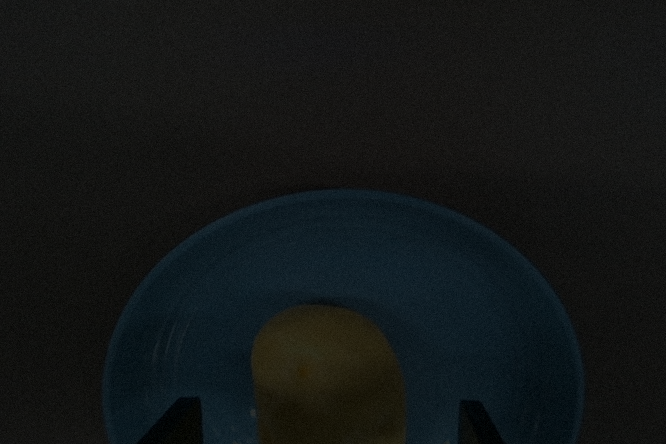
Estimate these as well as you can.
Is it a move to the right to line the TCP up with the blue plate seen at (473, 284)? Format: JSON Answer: {"result": true}
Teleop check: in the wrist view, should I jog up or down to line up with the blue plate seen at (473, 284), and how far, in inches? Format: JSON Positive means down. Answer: {"down_in": -1.7}
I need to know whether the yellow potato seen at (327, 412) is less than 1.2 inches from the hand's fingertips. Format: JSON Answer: {"result": true}
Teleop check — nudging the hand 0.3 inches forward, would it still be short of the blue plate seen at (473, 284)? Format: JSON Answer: {"result": true}
